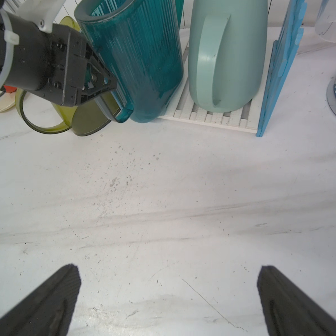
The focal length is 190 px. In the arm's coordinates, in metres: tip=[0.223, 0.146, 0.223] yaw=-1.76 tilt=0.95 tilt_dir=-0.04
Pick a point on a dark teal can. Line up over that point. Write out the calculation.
Dark teal can: at (142, 58)
Spot straight below the gripper: (200, 272)
Gap right in the picture: about -0.062 m
Gap up in the picture: about 0.272 m
Picture right, in the arm's axes = (cos(yaw), sin(yaw)) = (cos(-1.76), sin(-1.76)) = (-0.188, -0.982)
Picture up, in the arm's axes = (-sin(yaw), cos(yaw)) = (0.982, -0.188)
Move = gap right * picture right + gap up * picture up = -0.062 * (-0.188, -0.982) + 0.272 * (0.982, -0.188) = (0.279, 0.010) m
Target = tip + move = (0.223, 0.146) + (0.279, 0.010) = (0.502, 0.156) m
Distance to move = sqrt(0.279^2 + 0.010^2) = 0.279 m
Lined up to begin with (within 0.02 m)? 0.279 >= 0.02, so no
